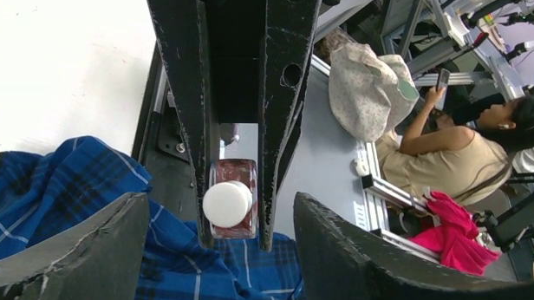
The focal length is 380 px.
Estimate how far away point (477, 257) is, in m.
0.83
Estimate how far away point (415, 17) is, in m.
2.18
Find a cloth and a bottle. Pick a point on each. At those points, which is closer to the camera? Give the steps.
Cloth: pixel (448, 239), depth: about 84.4 cm
Bottle: pixel (231, 194), depth: about 13.2 cm
Comparison: 13.2 < 84.4
Answer: bottle
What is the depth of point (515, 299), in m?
0.04
